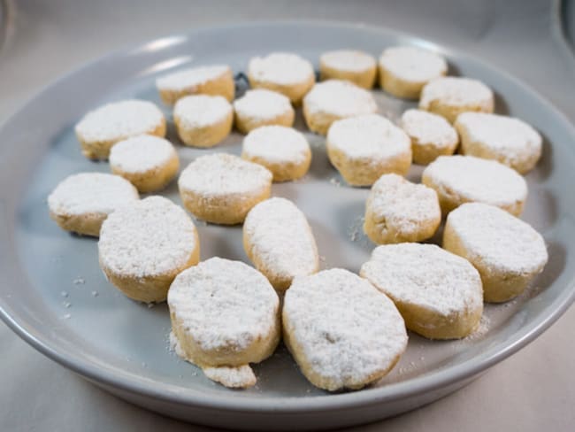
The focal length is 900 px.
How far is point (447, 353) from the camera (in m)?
0.338
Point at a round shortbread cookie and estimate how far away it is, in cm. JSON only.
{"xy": [225, 319], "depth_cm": 32.3}
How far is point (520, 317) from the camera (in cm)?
35.3
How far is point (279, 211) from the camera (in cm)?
37.8
